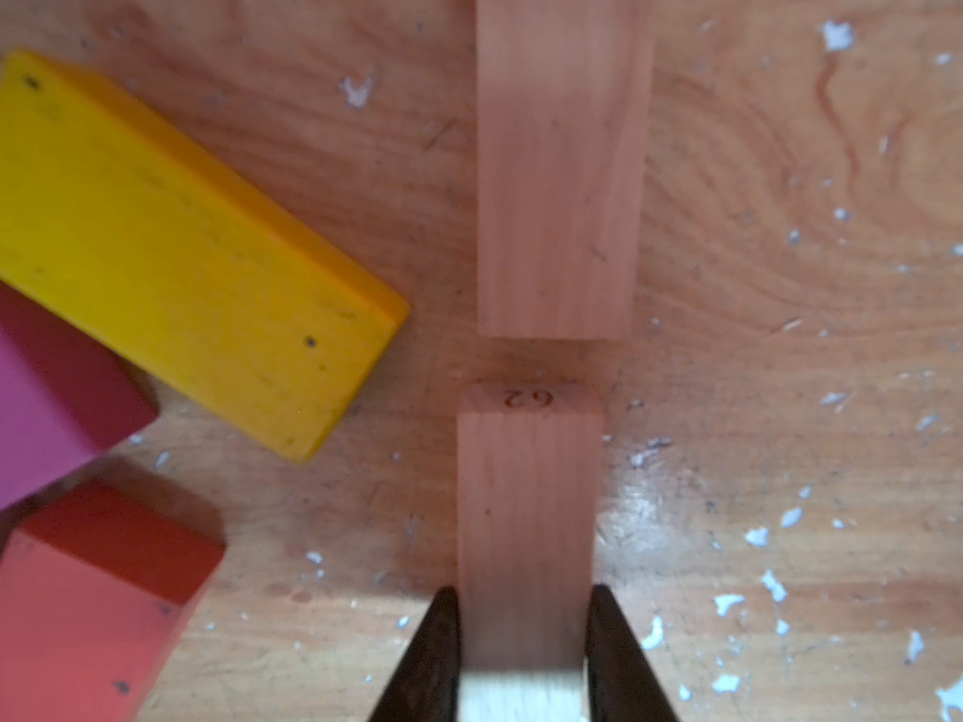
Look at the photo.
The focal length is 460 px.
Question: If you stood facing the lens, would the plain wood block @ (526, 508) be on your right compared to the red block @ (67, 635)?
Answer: no

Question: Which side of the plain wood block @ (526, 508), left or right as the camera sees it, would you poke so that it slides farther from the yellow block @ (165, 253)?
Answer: left

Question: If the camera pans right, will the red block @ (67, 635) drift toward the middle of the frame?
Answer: no

